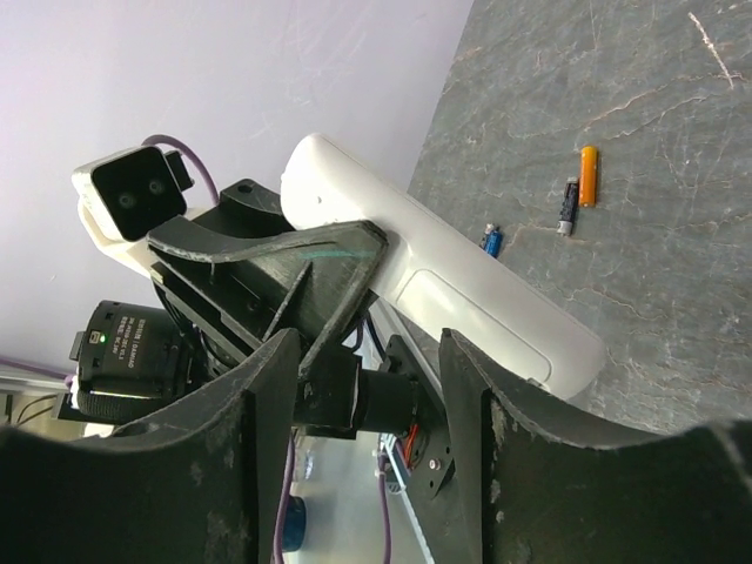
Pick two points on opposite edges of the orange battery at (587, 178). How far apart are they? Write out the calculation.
True size ≈ 4.4 cm
Edge pixels: (586, 206), (589, 146)
Size in pixels = √((589 − 586)² + (206 − 146)²) = 60 px
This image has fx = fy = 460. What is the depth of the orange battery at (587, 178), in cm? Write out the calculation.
Distance from the camera = focal length × true size ÷ size in pixels = 460 × 4.4 ÷ 60 = 33.7 cm
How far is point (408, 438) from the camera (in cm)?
46.0
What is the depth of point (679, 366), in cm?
24.1
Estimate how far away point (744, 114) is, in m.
0.24
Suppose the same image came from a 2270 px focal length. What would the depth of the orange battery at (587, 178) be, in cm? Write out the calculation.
Distance from the camera = focal length × true size ÷ size in pixels = 2270 × 4.4 ÷ 60 = 166.5 cm
